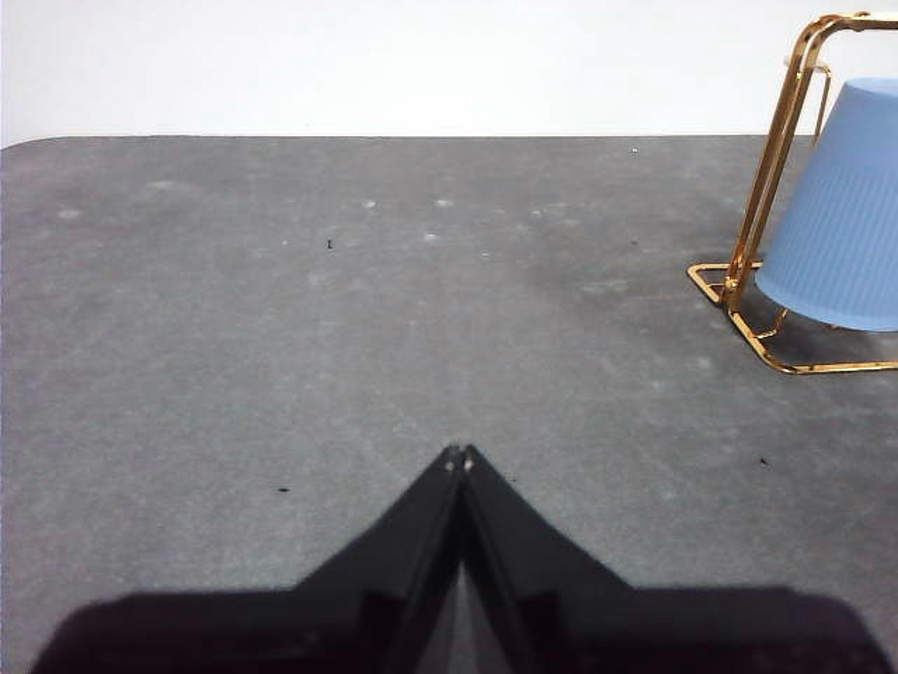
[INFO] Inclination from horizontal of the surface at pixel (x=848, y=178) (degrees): 82°
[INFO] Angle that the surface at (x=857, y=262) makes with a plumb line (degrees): 9°
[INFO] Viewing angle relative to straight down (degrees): 56°
